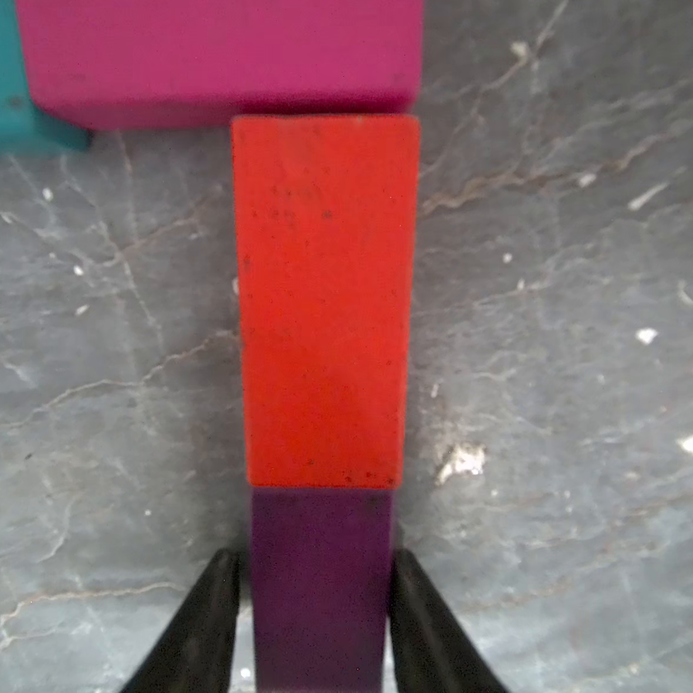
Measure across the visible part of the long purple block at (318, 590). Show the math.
Physical span ≈ 2.8 cm
Opposite edges: (250, 590), (389, 591)
Span in the image = √((389 - 250)² + (591 - 590)²) = 139 px
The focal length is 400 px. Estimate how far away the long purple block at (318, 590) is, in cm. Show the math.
Distance = focal length × physical span / span in the image = 400 × 2.8 / 139 = 8.1 cm
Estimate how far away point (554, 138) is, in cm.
7.4
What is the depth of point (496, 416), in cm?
8.7
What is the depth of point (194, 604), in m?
0.077
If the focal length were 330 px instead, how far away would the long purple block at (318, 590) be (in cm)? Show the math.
Distance = focal length × physical span / span in the image = 330 × 2.8 / 139 = 6.6 cm
